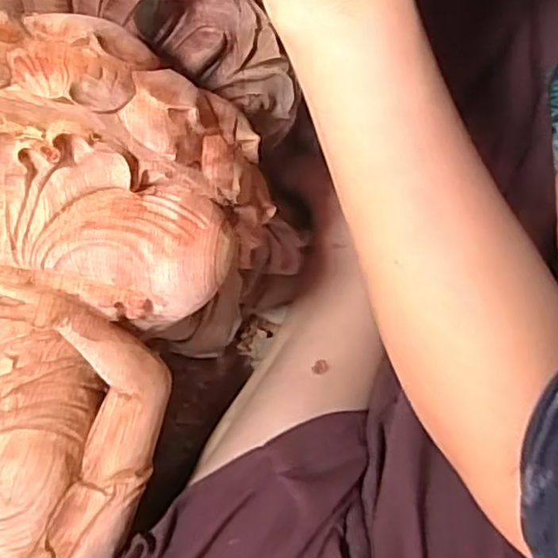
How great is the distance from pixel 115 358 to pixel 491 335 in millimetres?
172

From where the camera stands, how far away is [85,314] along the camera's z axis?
0.294m

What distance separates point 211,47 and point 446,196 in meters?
0.132

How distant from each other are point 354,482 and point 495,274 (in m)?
0.155

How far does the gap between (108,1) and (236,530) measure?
26.4cm

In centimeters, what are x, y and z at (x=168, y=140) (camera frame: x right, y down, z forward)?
(-4.7, -5.9, 24.6)

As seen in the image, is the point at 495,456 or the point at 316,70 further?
the point at 495,456

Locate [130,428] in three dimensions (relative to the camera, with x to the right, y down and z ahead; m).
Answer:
(-0.078, 0.072, 0.329)

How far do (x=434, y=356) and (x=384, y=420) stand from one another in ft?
0.447

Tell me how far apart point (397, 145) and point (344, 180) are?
2.6cm

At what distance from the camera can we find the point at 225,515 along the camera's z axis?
0.331 meters

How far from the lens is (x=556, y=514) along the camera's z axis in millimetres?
235

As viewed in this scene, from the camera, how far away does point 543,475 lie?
0.241 meters

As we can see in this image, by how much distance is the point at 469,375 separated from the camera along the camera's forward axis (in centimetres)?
24.9

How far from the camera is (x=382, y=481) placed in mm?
356

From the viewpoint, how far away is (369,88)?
21.0cm

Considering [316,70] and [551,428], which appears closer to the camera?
[316,70]

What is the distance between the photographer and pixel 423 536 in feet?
1.113

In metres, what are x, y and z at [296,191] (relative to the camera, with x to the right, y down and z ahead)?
(0.011, -0.069, 0.458)

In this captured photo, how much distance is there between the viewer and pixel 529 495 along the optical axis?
241 mm
